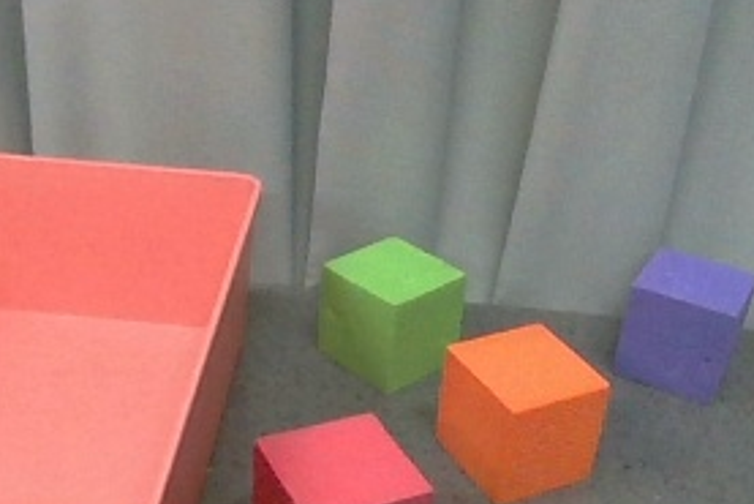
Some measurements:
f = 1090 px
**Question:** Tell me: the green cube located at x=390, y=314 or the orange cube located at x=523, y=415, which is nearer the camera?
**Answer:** The orange cube.

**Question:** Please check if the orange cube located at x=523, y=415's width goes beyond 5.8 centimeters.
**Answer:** Yep.

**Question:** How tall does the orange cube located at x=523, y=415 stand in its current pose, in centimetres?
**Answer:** 6.3 centimeters.

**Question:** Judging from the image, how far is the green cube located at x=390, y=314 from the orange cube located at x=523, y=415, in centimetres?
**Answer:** 11.3 centimeters.

